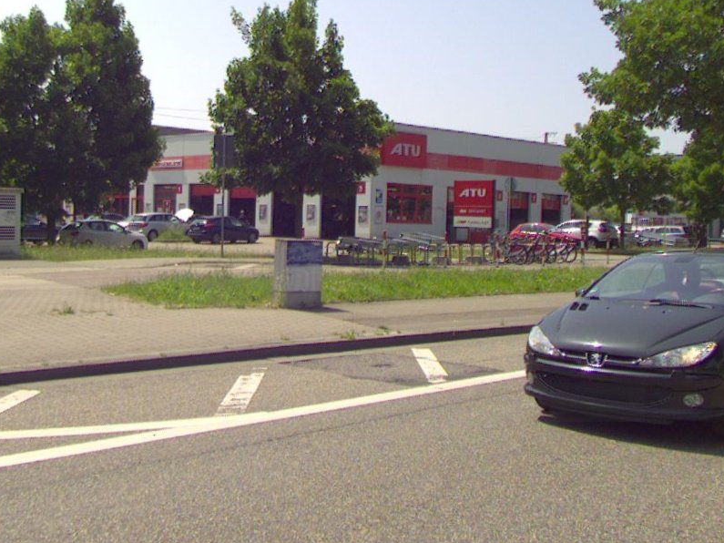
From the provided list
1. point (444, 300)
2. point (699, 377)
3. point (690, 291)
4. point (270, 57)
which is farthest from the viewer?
point (270, 57)

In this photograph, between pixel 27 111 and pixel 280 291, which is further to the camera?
pixel 27 111

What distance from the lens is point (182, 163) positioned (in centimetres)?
6583

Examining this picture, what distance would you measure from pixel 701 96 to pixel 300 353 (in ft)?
73.2

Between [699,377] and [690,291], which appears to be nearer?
[699,377]

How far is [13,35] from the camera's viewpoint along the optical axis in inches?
1138

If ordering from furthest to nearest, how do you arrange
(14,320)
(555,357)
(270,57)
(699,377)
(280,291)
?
(270,57), (280,291), (14,320), (555,357), (699,377)

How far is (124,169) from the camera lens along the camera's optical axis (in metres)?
30.5

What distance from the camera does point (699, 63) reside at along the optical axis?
25.9 metres

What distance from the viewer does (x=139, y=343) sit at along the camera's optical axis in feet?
34.1

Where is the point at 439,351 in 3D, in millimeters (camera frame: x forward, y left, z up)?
(11842, -923, -959)

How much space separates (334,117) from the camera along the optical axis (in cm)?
2819

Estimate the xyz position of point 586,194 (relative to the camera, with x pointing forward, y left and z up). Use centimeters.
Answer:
(4718, -1086, 375)

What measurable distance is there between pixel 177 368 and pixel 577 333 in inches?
171

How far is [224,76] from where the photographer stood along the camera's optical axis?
96.8ft

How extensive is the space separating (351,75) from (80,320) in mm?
19714

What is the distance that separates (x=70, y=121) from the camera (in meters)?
28.6

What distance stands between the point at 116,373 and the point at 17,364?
3.36ft

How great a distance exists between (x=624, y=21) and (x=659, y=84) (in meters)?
2.10

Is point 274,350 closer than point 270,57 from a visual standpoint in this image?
Yes

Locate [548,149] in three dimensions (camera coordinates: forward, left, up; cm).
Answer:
(6803, -1313, 853)

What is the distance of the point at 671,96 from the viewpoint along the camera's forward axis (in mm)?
27765

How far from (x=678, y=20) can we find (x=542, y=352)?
2190 cm
